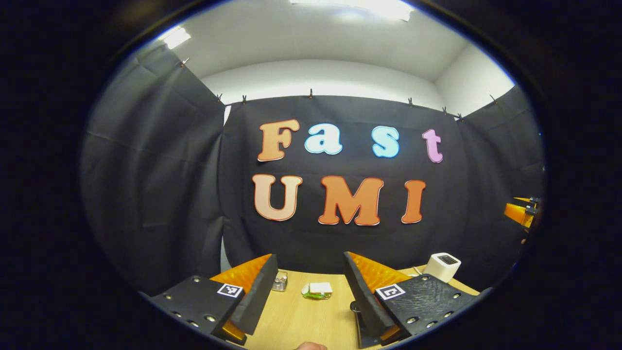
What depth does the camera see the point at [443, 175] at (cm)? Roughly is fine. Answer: ~71 cm.
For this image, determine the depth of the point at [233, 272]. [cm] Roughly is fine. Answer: ~9 cm.
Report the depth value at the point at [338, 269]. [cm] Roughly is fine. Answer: ~81 cm.
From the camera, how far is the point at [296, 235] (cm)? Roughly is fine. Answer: ~83 cm.
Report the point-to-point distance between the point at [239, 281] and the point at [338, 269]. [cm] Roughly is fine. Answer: ~96 cm.
